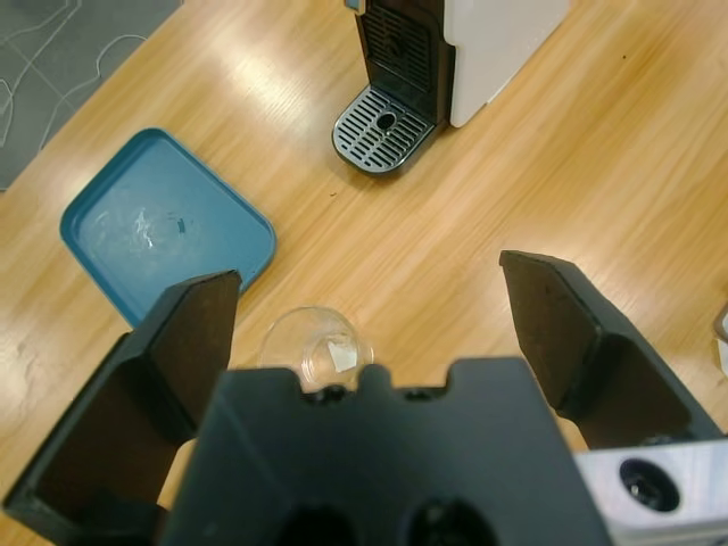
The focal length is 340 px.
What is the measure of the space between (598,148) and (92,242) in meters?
0.535

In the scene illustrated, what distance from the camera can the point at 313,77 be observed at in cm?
37.9

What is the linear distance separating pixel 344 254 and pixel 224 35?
13.09 inches

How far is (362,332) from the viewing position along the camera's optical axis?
311mm

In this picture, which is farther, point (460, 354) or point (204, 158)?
point (204, 158)

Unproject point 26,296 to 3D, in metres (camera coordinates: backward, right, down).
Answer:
(-0.379, -0.397, 0.002)

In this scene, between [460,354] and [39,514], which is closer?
[39,514]

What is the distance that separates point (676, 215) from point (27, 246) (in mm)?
684

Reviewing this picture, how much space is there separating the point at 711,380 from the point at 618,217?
0.149m

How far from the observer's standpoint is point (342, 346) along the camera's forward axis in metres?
0.308

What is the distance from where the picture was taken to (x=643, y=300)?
279 millimetres

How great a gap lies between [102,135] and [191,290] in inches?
18.49

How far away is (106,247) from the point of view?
1.226ft

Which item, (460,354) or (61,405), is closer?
(460,354)

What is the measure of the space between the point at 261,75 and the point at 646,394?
18.24 inches

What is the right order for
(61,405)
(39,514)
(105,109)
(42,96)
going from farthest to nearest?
(42,96) → (105,109) → (61,405) → (39,514)

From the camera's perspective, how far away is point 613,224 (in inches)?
11.61

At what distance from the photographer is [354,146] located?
323 millimetres

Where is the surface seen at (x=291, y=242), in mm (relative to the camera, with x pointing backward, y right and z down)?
(-341, -81, -53)

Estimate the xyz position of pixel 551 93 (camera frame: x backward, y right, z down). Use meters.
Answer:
(-0.329, 0.176, -0.197)

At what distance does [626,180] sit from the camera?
301 mm

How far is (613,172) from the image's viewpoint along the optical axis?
0.304 meters

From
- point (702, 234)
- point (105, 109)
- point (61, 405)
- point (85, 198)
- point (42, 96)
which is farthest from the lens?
point (42, 96)
